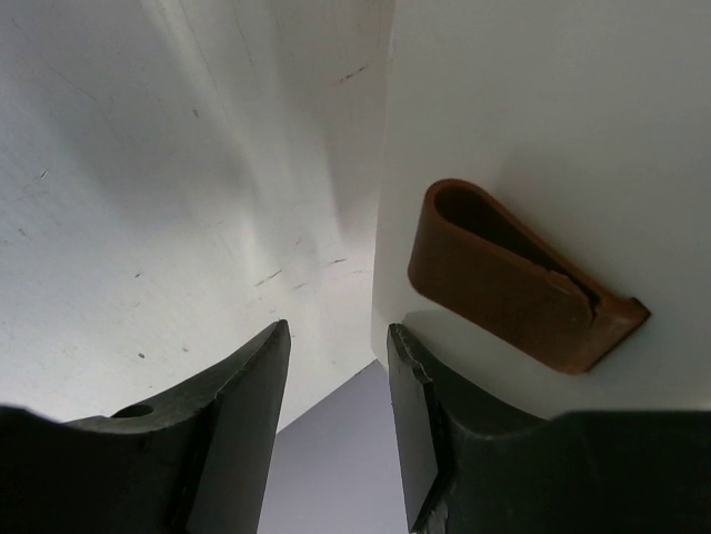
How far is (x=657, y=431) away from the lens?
3.2cm

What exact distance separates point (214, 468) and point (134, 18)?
113 mm

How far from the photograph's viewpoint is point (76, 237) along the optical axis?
14.4 centimetres

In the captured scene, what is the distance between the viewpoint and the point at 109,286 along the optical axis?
165 mm

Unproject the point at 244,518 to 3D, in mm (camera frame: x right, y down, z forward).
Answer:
(-25, 56, 98)

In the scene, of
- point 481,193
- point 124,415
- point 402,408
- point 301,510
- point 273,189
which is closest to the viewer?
point 124,415

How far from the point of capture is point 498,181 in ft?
0.284

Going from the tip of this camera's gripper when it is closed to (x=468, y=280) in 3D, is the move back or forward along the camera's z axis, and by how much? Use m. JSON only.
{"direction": "back", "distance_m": 0.062}

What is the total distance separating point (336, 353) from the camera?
1.120ft

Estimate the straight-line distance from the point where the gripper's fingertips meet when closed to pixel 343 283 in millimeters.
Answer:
126

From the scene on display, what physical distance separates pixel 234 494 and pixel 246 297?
5.51 inches

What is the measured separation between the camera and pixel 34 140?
0.118m

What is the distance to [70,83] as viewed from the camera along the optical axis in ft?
0.374

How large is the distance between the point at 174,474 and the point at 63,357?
147 millimetres

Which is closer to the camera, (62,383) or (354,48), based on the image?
(354,48)

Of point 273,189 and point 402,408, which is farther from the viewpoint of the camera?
point 273,189

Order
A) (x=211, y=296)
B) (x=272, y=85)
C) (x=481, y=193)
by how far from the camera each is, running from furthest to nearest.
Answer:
(x=211, y=296) > (x=272, y=85) > (x=481, y=193)

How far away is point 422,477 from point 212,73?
0.419 ft

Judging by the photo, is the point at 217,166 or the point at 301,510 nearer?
the point at 217,166

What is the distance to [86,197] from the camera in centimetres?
13.7

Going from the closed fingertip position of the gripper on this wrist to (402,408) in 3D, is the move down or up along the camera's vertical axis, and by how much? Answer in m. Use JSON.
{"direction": "down", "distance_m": 0.020}

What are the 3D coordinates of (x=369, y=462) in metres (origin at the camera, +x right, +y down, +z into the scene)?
(0.013, 0.175, 0.402)

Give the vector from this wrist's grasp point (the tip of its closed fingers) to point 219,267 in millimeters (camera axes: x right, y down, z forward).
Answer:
(-55, -19, 47)

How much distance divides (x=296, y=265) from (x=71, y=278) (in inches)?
4.10

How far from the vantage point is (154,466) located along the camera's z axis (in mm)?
56

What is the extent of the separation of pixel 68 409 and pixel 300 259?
12.9 cm

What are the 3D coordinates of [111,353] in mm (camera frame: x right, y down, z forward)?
(-108, 35, 191)
